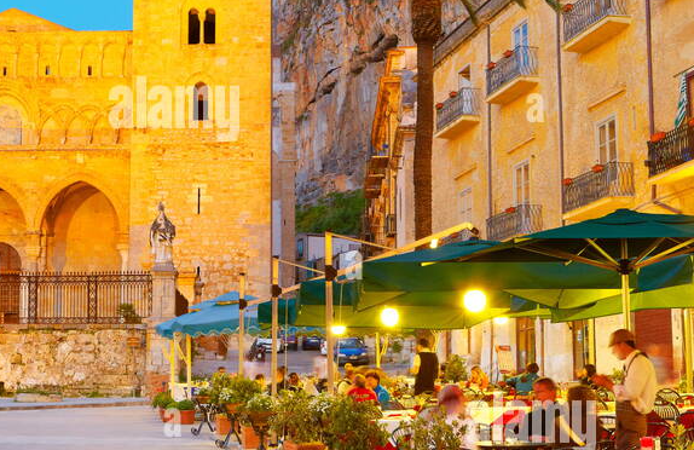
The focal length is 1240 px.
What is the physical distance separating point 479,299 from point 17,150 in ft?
107

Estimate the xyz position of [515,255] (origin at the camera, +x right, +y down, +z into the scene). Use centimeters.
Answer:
(142, 26, 1092)

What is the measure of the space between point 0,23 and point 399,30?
35.5 metres

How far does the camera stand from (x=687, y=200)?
22.5 meters

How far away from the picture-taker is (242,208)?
42.9 metres

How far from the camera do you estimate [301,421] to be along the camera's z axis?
13156 mm

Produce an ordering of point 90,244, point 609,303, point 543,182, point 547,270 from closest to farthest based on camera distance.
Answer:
point 547,270 < point 609,303 < point 543,182 < point 90,244

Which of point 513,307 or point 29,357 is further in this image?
point 29,357

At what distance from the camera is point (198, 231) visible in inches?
1681

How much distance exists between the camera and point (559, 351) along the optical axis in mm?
28805

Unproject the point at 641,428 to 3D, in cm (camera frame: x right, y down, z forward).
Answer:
(222, 155, 999)

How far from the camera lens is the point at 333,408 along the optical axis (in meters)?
12.2

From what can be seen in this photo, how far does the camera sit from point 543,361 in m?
29.1

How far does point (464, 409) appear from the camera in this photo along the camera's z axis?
12.0 metres

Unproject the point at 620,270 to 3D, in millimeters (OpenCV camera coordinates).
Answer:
(2233, 365, 10715)

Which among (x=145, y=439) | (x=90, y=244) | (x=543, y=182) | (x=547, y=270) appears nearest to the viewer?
(x=547, y=270)

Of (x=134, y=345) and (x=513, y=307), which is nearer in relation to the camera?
(x=513, y=307)

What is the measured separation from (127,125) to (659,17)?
2775 centimetres

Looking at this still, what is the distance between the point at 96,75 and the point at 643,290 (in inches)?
1495

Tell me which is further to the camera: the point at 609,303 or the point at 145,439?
the point at 145,439

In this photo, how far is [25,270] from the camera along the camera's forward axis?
43527mm

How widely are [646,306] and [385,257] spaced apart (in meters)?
4.60

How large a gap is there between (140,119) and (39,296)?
7.61 m
